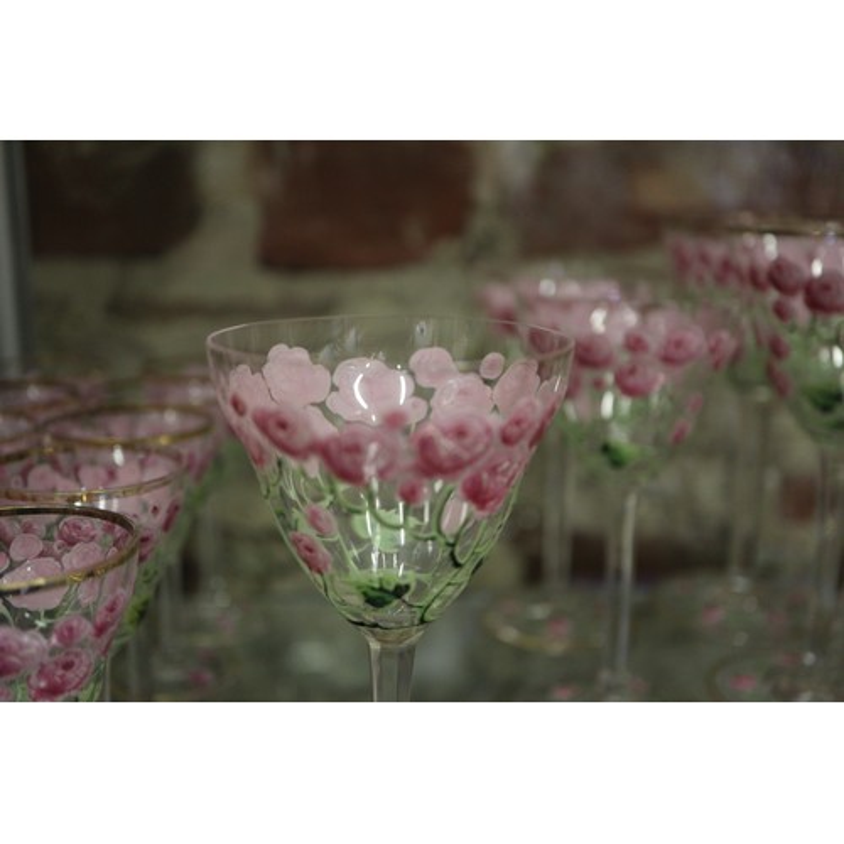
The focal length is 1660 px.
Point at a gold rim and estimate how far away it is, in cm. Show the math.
Position in the image: (134, 441)
Edge pixels: (44, 429), (213, 424)
Size in the image = sqrt((213 - 44)^2 + (429 - 424)^2) = 169 px
Actual size ≈ 5.3 cm
Depth = focal length * actual size / size in the image = 1660 * 5.3 / 169 = 52.1 cm
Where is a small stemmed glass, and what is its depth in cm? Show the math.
Position in the image: (632, 429)
Edge pixels: (605, 699), (642, 287)
Size in the image = sqrt((642 - 605)^2 + (699 - 287)^2) = 414 px
Actual size ≈ 14.0 cm
Depth = focal length * actual size / size in the image = 1660 * 14.0 / 414 = 56.1 cm
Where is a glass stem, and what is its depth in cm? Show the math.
Position in the image: (620, 591)
Edge pixels: (615, 699), (627, 486)
Size in the image = sqrt((627 - 615)^2 + (699 - 486)^2) = 213 px
Actual size ≈ 7.6 cm
Depth = focal length * actual size / size in the image = 1660 * 7.6 / 213 = 59.2 cm
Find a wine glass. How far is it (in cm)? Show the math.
Position in the image: (745, 436)
Edge pixels: (724, 216), (735, 645)
Size in the image = sqrt((735 - 724)^2 + (645 - 216)^2) = 429 px
Actual size ≈ 17.1 cm
Depth = focal length * actual size / size in the image = 1660 * 17.1 / 429 = 66.2 cm
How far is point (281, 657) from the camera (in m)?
0.614
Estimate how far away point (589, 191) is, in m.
0.678
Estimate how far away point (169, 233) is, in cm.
66.2
